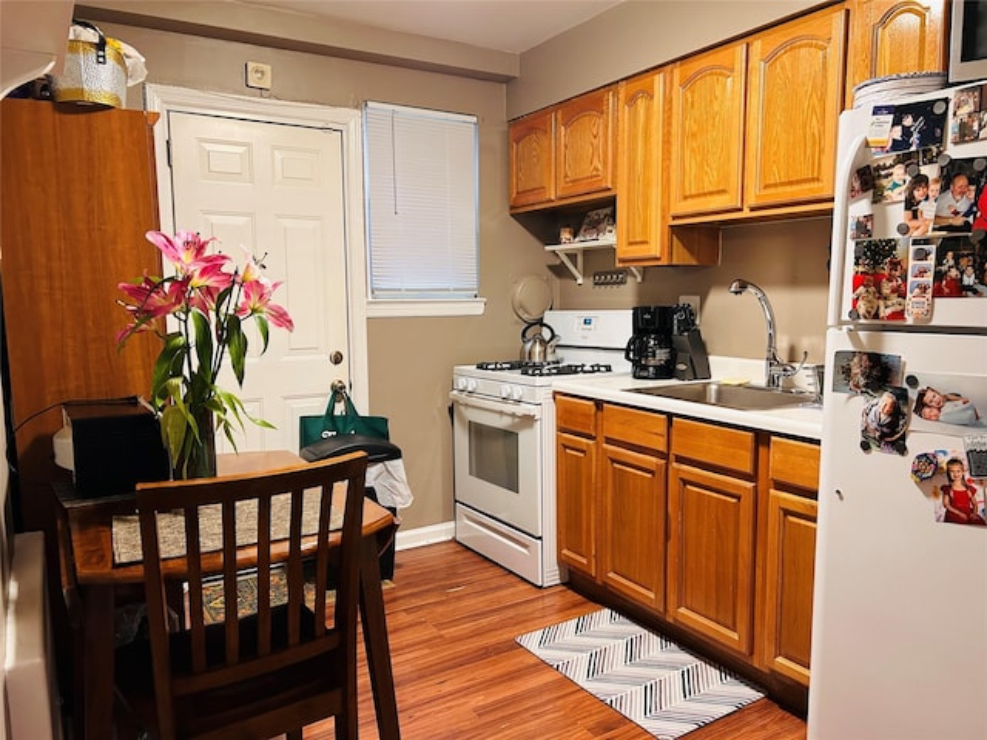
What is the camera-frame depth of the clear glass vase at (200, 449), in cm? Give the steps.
Edges: (198, 410), (202, 478)
Actual size across the line of sight ≈ 15.4 cm
Size in the image = √((202 − 198)² + (478 − 410)²) = 68 px
Focal length ≈ 700 px
Depth = focal length × actual size / size in the image = 700 × 15.4 / 68 = 158.5 cm
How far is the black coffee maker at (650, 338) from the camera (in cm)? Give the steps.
Edges: (650, 305), (650, 379)
Actual size across the line of sight ≈ 33.0 cm
Size in the image = 379 − 305 = 74 px
Depth = focal length × actual size / size in the image = 700 × 33.0 / 74 = 312.2 cm
